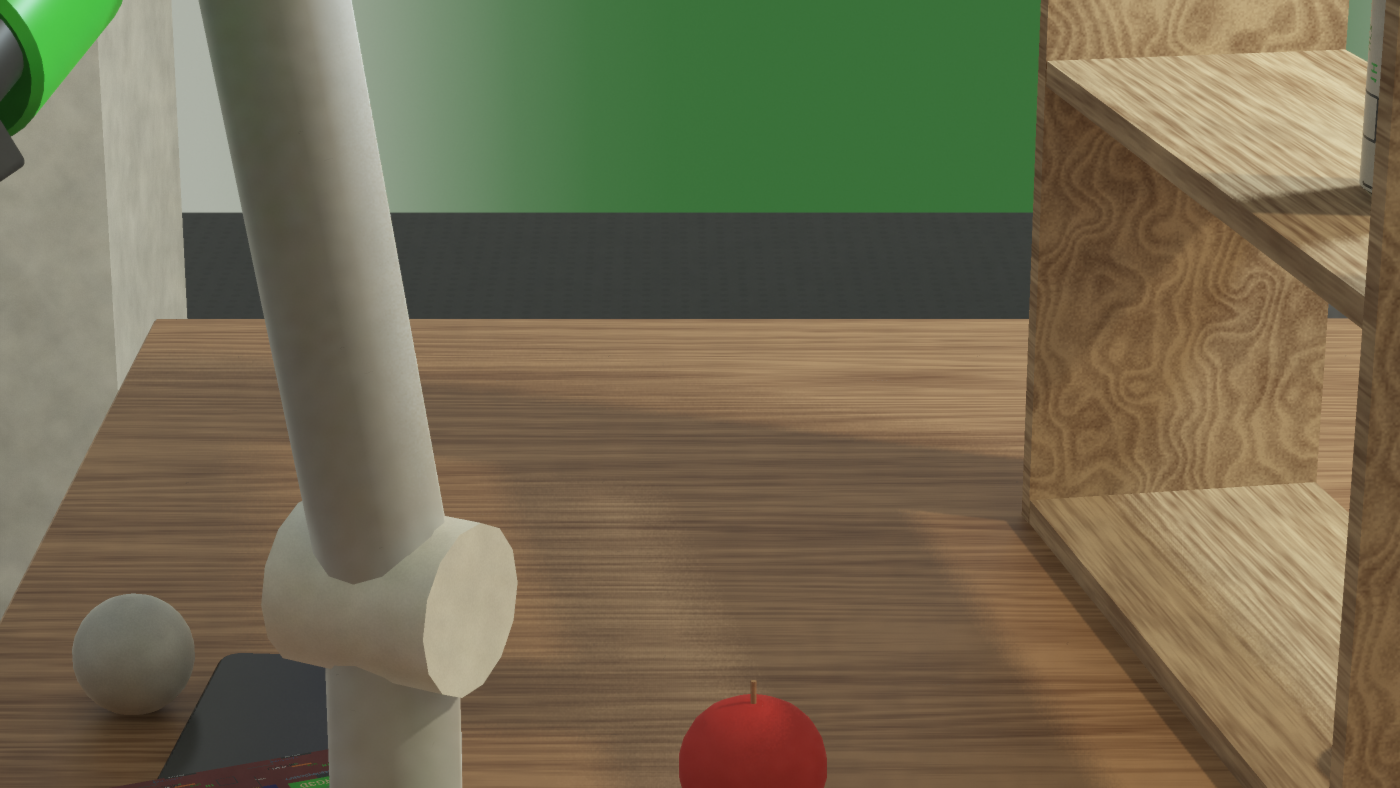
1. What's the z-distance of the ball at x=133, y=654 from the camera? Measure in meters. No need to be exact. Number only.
1.5
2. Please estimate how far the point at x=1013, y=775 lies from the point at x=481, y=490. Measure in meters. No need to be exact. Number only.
0.5
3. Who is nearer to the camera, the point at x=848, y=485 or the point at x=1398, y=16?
point at x=1398, y=16
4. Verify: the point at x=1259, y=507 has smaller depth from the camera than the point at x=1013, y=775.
No
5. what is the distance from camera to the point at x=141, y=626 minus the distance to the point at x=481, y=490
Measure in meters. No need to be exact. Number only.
-0.3
